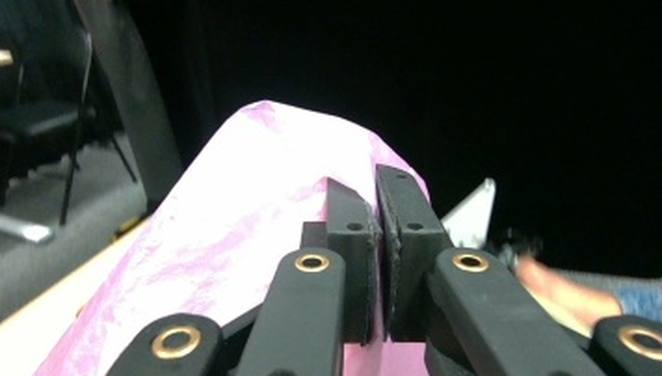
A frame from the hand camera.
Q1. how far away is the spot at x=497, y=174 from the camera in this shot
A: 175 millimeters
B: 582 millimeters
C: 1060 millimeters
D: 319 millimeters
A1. C

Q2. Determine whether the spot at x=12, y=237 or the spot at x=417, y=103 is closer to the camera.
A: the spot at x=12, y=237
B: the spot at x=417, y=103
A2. B

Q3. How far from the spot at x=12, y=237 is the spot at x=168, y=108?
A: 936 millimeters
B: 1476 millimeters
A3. A

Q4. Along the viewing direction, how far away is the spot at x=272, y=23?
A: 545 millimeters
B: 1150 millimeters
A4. B

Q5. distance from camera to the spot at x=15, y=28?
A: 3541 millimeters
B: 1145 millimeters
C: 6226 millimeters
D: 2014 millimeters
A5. D

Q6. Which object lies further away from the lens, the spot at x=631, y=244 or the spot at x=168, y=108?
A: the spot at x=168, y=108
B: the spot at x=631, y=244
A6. A

